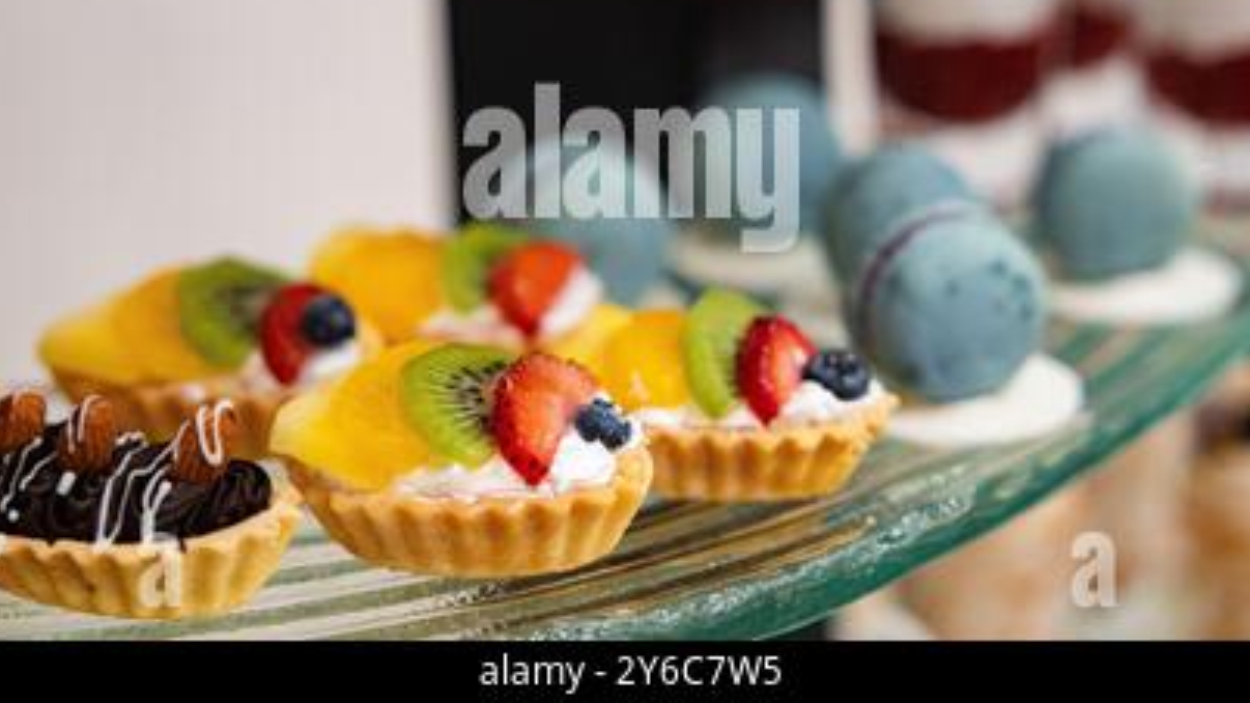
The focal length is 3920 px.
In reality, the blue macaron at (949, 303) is 38 mm wide.
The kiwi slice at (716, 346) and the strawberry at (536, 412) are 59 mm apart.
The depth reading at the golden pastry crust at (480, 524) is 666 mm.
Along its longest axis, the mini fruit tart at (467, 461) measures 65 mm.
